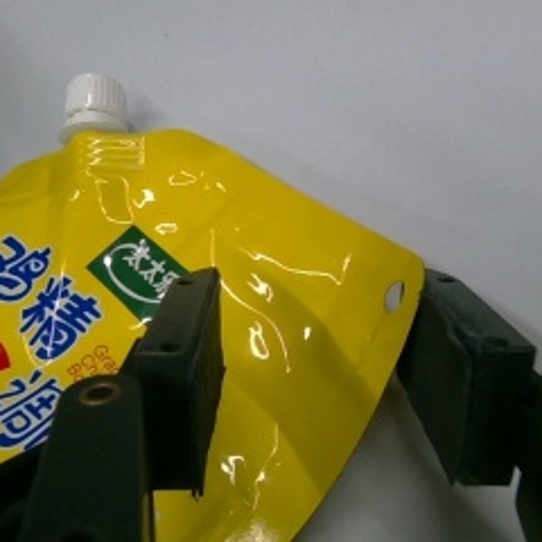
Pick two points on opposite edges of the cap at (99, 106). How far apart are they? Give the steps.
True size ≈ 1.9 cm
Endpoints: (66, 109), (125, 105)
Apparent size = √((125 − 66)² + (109 − 105)²) = 59 px
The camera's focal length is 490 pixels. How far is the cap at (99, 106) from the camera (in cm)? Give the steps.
Distance = focal length × true size ÷ apparent size = 490 × 1.9 ÷ 59 = 15.8 cm
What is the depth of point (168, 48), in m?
0.19
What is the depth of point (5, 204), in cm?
16.3
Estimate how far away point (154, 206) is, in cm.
14.7
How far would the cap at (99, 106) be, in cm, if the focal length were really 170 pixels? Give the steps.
Distance = focal length × true size ÷ apparent size = 170 × 1.9 ÷ 59 = 5.5 cm
